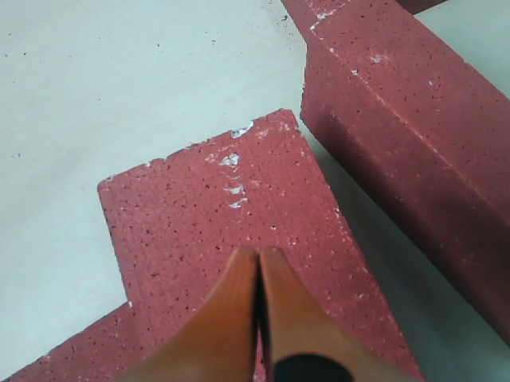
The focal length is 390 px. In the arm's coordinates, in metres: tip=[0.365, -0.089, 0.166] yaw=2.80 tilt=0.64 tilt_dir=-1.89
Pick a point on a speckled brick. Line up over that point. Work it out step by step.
Speckled brick: at (434, 187)
Where the gripper would land: (259, 282)
Error right in the image ≈ 0.100 m
Error up in the image ≈ 0.053 m
Image right, in the arm's axes = (cos(yaw), sin(yaw)) = (cos(2.80), sin(2.80)) = (-0.942, 0.335)
Image up, in the arm's axes = (-sin(yaw), cos(yaw)) = (-0.335, -0.942)
Move = error right × image right + error up × image up = 0.100 × (-0.942, 0.335) + 0.053 × (-0.335, -0.942) = (-0.112, -0.016) m
Goal = tip + move = (0.365, -0.089) + (-0.112, -0.016) = (0.253, -0.105) m
Distance to move = √((-0.112)² + (-0.016)²) = 0.113 m
Lined up before the move (within 0.02 m)? 0.113 ≥ 0.02, so no
